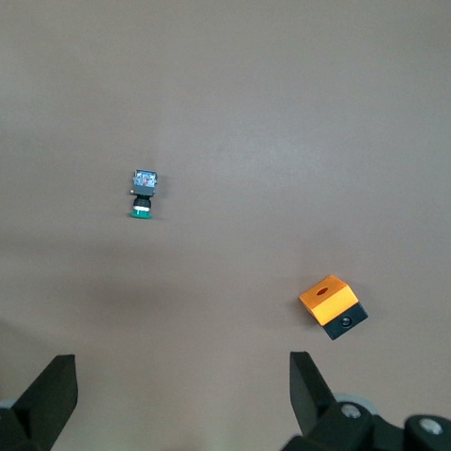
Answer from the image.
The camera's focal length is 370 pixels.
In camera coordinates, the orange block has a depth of 22.8 inches.
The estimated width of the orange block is 2.9 inches.
